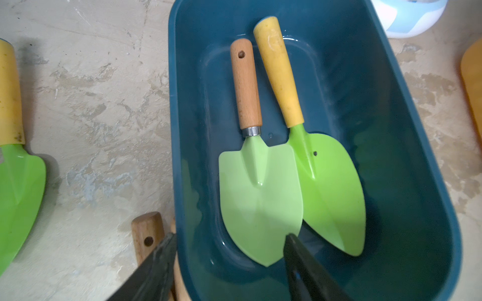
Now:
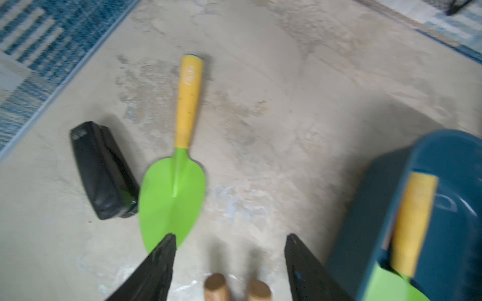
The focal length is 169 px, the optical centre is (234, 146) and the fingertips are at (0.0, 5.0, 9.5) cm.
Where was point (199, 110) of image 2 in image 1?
[34, 98]
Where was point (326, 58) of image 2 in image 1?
out of view
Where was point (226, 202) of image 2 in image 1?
[83, 184]
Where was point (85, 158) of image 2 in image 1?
out of view
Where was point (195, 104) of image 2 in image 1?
[9, 91]
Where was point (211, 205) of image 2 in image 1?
[66, 195]
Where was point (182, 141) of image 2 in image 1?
[5, 136]
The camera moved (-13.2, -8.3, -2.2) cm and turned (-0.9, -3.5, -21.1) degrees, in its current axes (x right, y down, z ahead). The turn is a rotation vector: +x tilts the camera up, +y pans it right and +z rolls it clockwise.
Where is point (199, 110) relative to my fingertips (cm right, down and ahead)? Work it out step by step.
Same point in image 1: (34, 98)
Lens distortion: small
Without the rotation = (34, 98) rotated by (0.9, 3.5, 21.1) degrees = (84, 35)
Shift in x = 84 - 199 = -115 px
Pixels from centre = 84 - 234 = -150 px
Depth = (focal length * move right - pixels from centre * move ahead) / shift = (169 * (-13.2) - (-150) * (-2.2)) / (-115) = (-2230.8 - 330) / (-115) = -2560.8 / (-115) = 22.3 cm
Right of the camera ≈ -4.6 cm
Down from the camera ≈ -4.5 cm
Offset = (right, down, depth) - fingertips = (-4.6, -4.5, 22.3) - (0.0, 5.0, 9.5) = (-4.6, -9.5, 12.8) cm
Between the fingers? no
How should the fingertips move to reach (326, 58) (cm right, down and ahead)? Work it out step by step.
Same point in image 1: out of view, so can't triangulate
Estimated depth ≈ 24.5 cm
Right of the camera ≈ 13.3 cm
Down from the camera ≈ -12.0 cm
Offset = (right, down, depth) - fingertips = (13.3, -12.0, 24.5) - (0.0, 5.0, 9.5) = (13.3, -17.0, 15.0) cm
Between the fingers? no
